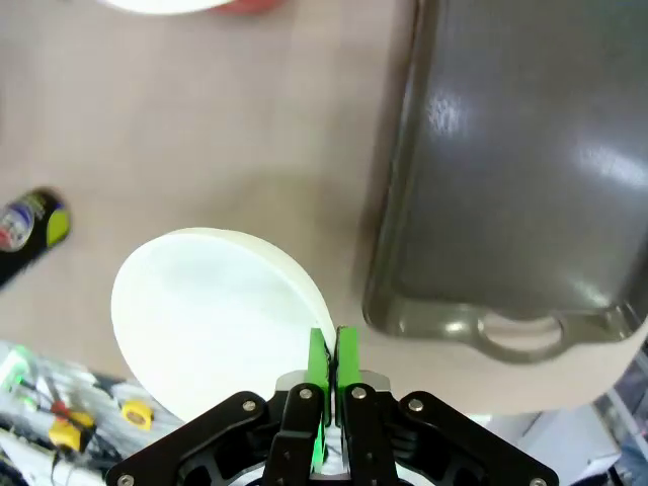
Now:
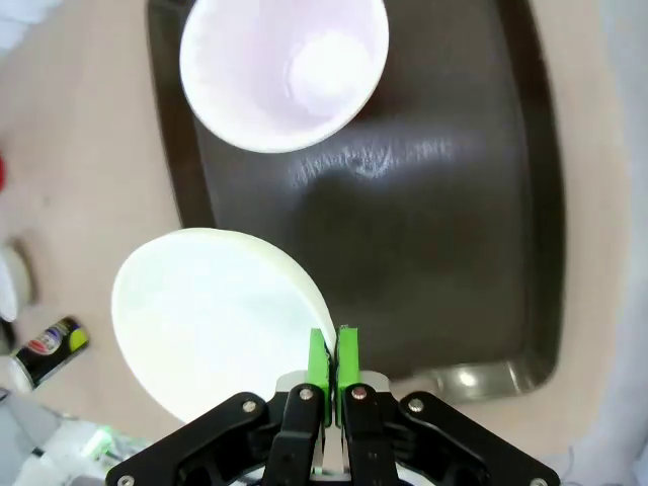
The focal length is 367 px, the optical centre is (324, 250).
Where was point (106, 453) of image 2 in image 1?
[20, 382]
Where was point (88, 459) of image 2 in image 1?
[1, 390]
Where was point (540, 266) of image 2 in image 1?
out of view
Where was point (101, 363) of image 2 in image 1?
[81, 268]
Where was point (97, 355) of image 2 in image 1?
[77, 255]
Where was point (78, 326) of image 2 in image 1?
[59, 205]
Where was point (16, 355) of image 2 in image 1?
out of view
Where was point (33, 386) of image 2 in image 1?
out of view
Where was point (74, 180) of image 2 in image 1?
out of view
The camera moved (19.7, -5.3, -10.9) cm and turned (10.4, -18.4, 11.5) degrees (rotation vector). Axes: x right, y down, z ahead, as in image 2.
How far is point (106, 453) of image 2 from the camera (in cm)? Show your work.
Same point in image 1: (20, 382)
Lens distortion: too large to triangulate
Depth by eye ~ 68.0 cm
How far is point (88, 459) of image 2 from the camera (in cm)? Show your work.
Same point in image 1: (1, 390)
Lens distortion: too large to triangulate
Depth by eye ~ 63.5 cm
